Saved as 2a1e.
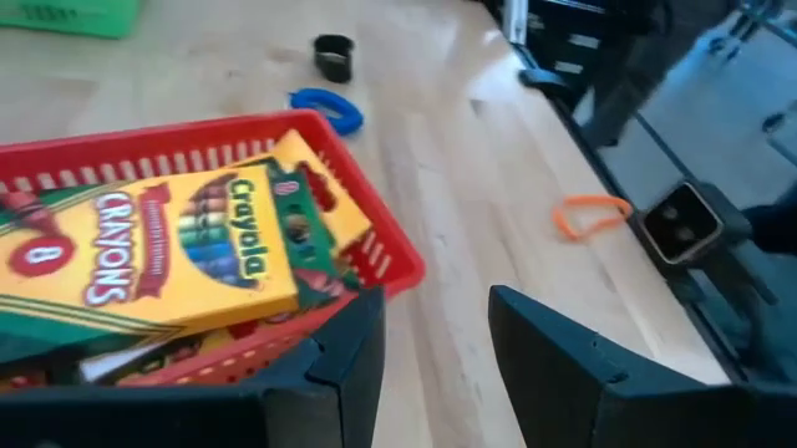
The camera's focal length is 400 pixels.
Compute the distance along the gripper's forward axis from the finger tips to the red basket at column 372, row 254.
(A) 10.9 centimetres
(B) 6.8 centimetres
B

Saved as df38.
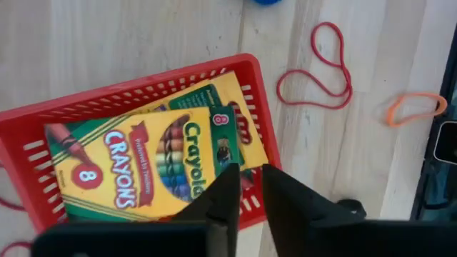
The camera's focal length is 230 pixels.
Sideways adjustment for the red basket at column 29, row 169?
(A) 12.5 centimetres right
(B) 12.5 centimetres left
B

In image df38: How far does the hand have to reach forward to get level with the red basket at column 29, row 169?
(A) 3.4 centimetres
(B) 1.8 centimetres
B

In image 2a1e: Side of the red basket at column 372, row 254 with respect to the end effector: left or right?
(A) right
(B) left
B

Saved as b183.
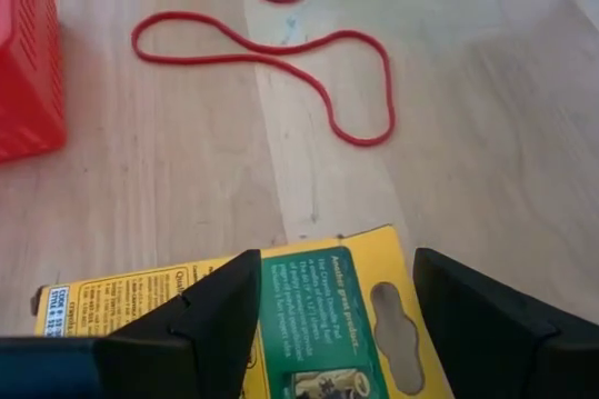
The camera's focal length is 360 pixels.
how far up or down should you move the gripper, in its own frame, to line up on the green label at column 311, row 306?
1.6 centimetres down

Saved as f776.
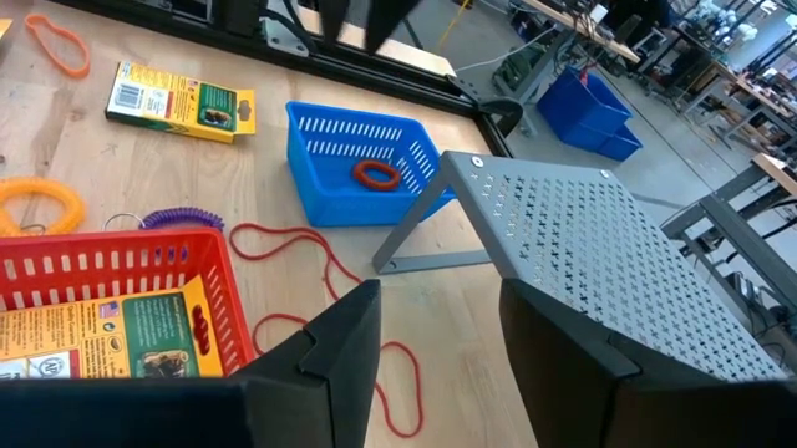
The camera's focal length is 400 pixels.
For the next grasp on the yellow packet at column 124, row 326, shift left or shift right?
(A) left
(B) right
A

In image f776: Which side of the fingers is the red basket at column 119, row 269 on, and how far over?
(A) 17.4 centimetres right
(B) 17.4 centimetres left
B

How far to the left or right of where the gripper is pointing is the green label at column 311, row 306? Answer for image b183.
0.7 centimetres left

